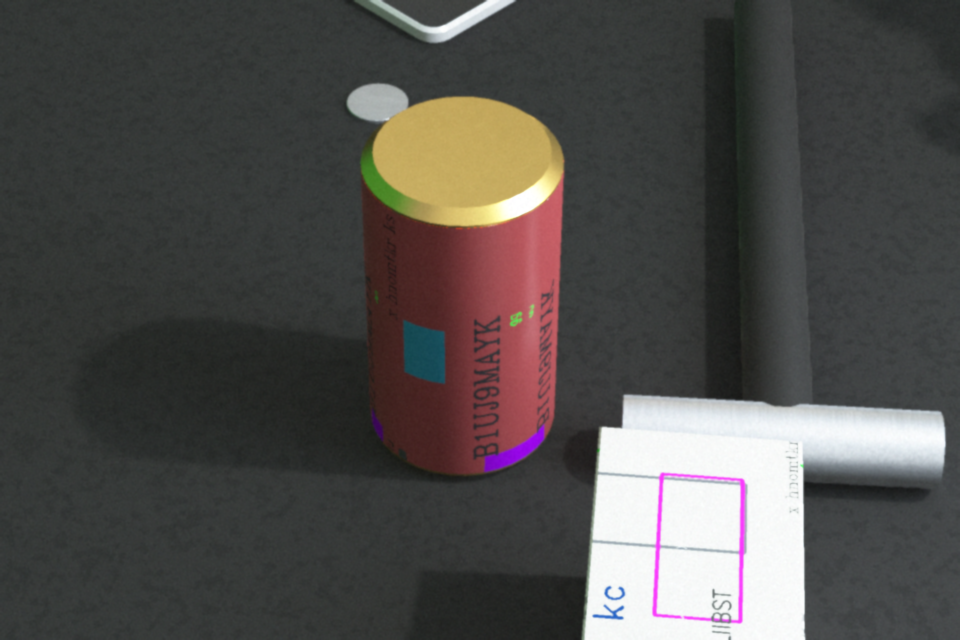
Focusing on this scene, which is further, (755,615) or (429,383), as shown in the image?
(429,383)

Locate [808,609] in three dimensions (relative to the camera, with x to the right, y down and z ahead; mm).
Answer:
(109, 96, 731)

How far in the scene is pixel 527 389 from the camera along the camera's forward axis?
0.75m

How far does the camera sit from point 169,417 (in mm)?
795

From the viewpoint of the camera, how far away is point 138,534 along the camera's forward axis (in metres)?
0.75

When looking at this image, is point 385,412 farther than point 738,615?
Yes

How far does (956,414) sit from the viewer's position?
79.8cm

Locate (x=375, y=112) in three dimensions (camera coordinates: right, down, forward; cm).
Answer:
(-4.4, -8.7, 92.6)

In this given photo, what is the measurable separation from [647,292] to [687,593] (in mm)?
224

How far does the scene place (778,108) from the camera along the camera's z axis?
0.89 meters

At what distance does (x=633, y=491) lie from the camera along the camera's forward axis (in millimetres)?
671

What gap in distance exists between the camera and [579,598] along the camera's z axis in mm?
734

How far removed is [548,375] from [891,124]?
0.24 meters

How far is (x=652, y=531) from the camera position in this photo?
25.94 inches

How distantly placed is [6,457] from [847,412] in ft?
0.97

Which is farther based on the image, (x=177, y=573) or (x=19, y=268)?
(x=19, y=268)

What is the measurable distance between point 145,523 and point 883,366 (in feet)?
0.91
